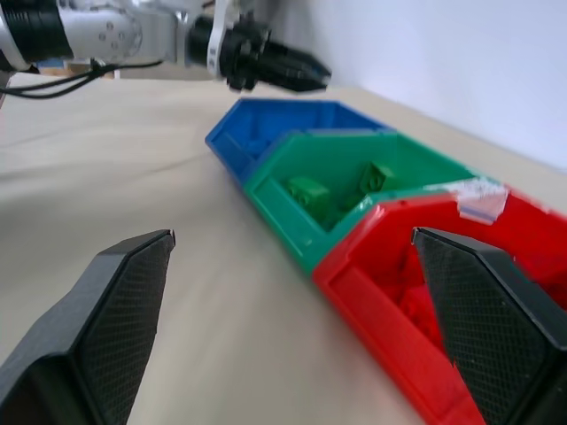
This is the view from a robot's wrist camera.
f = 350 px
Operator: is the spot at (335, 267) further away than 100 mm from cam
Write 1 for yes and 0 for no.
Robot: 1
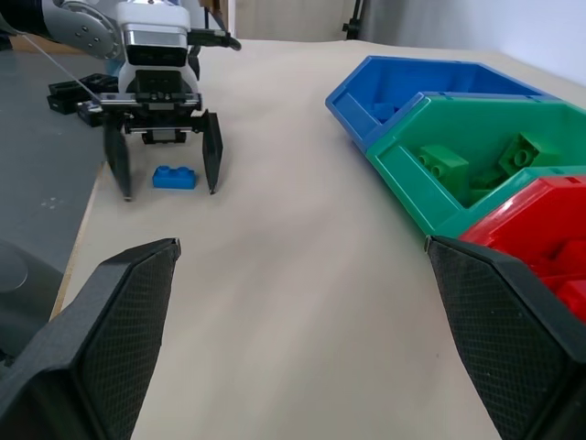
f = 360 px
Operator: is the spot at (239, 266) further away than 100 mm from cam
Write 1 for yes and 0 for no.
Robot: 1
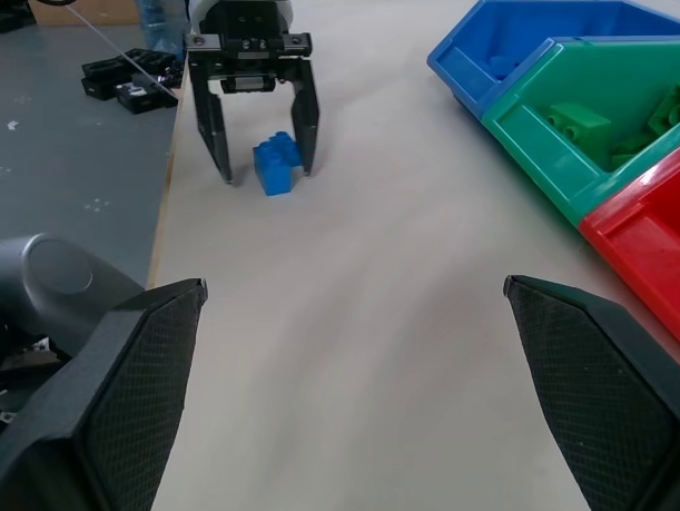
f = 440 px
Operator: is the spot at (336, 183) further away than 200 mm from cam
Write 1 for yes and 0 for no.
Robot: 1
